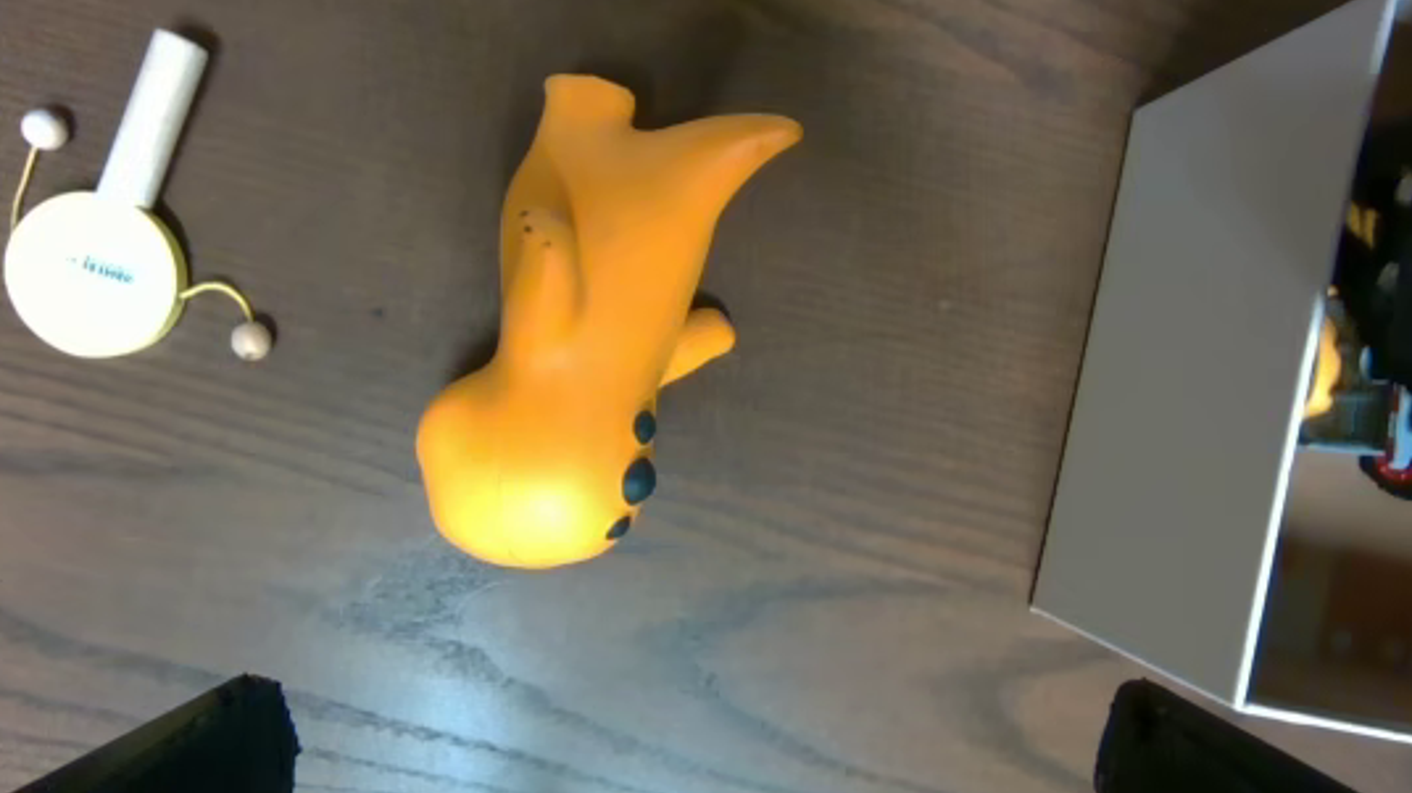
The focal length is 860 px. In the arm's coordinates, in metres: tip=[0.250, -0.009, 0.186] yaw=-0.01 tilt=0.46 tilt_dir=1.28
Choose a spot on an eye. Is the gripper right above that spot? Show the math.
Eye: pixel (638, 475)
Going straight down, the gripper lands at: (608, 538)
Offset right in the picture ≈ 0.009 m
Offset up in the picture ≈ 0.018 m
Picture right, in the arm's axes = (cos(yaw), sin(yaw)) = (cos(-0.01), sin(-0.01)) = (1.000, -0.010)
Picture up, in the arm's axes = (-sin(yaw), cos(yaw)) = (0.010, 1.000)
Move = offset right * picture right + offset up * picture up = 0.009 * (1.000, -0.010) + 0.018 * (0.010, 1.000) = (0.009, 0.018) m
Goal = tip + move = (0.250, -0.009) + (0.009, 0.018) = (0.259, 0.009) m
Distance to move = sqrt(0.009^2 + 0.018^2) = 0.02012 m
Lined up (within 0.02 m)? 0.02012 >= 0.02, so no
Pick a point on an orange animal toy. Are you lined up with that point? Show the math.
Orange animal toy: pixel (538, 425)
Going straight down, the gripper lands at: (608, 538)
Offset right in the picture ≈ -0.018 m
Offset up in the picture ≈ 0.031 m
Picture right, in the arm's axes = (cos(yaw), sin(yaw)) = (cos(-0.01), sin(-0.01)) = (1.000, -0.010)
Picture up, in the arm's axes = (-sin(yaw), cos(yaw)) = (0.010, 1.000)
Move = offset right * picture right + offset up * picture up = -0.018 * (1.000, -0.010) + 0.031 * (0.010, 1.000) = (-0.018, 0.031) m
Goal = tip + move = (0.250, -0.009) + (-0.018, 0.031) = (0.232, 0.022) m
Distance to move = sqrt((-0.018)^2 + 0.031^2) = 0.036 m
Lined up (within 0.02 m)? 0.036 >= 0.02, so no
